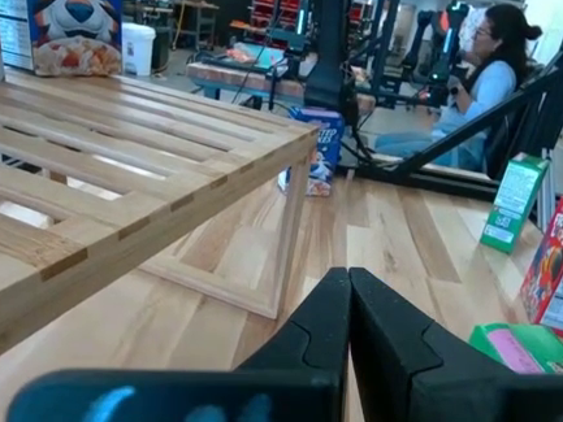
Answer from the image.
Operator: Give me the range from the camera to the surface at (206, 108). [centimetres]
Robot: 30.3 cm
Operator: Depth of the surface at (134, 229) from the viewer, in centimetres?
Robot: 14.5 cm
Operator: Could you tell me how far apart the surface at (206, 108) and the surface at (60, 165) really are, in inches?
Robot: 5.7 in
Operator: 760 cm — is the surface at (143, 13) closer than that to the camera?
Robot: Yes
